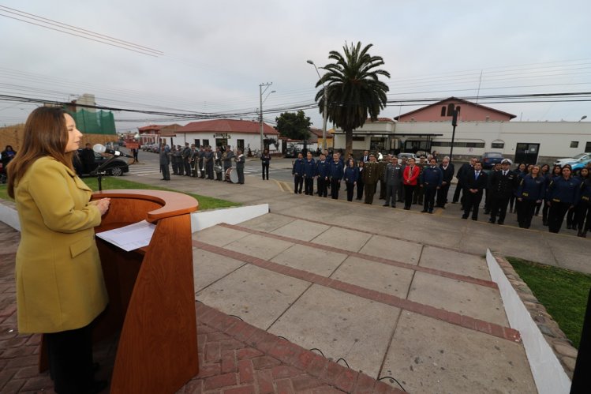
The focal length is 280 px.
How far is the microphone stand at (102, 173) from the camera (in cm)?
250.0
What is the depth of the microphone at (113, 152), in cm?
248.6
